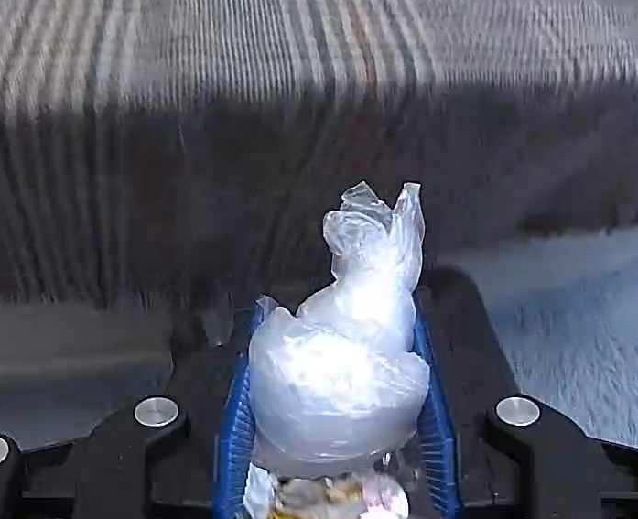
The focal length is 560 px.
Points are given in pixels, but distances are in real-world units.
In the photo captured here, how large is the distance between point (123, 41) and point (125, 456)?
6.65 inches

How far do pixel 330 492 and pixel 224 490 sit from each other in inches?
16.26

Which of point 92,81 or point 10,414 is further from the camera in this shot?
point 10,414

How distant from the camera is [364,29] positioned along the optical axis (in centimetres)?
21.8

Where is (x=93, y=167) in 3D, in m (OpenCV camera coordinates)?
(-0.087, -0.033, 0.202)

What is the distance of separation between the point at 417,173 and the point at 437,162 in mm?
11

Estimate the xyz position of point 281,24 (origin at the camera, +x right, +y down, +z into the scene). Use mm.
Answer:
(-16, -93, 211)

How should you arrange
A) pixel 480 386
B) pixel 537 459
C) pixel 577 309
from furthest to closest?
pixel 577 309, pixel 480 386, pixel 537 459

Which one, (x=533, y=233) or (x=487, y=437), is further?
(x=533, y=233)

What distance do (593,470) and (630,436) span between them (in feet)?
2.044

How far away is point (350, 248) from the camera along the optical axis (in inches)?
4.86

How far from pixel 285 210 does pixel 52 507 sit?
0.206 metres

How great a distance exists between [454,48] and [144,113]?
0.131m

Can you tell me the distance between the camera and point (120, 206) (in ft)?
0.751

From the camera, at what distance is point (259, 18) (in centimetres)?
21.1

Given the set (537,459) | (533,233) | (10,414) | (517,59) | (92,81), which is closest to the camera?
(537,459)

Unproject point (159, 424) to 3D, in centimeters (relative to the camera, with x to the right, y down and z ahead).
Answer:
(-2.3, 2.5, 7.9)

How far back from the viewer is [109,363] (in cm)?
47.7

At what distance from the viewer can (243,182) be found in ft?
0.769

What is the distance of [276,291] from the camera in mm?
344

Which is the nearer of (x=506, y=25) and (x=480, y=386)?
(x=480, y=386)

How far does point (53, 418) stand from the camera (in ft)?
1.557

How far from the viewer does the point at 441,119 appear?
229mm
